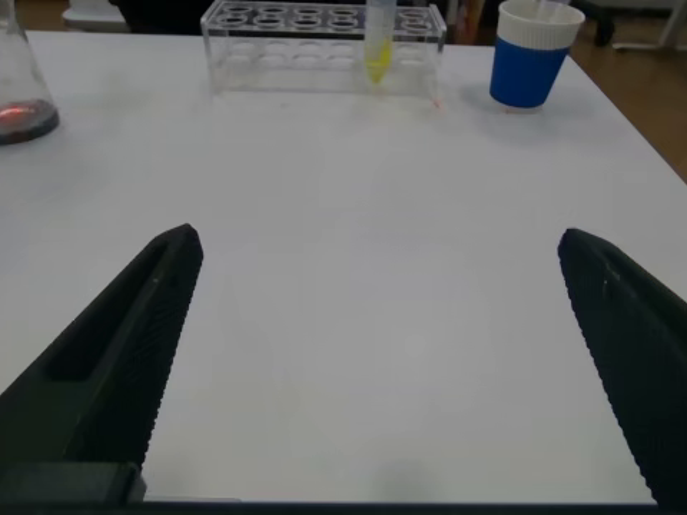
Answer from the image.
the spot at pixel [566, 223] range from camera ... 35 cm
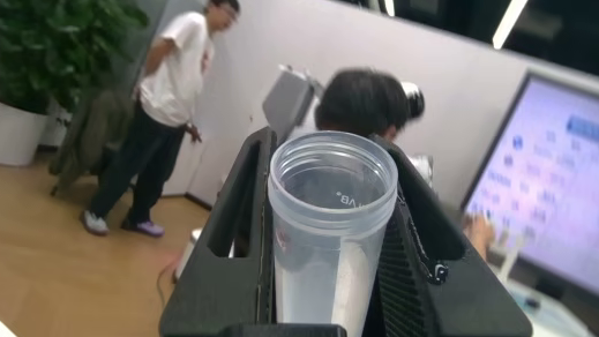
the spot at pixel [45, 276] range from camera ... 160 cm
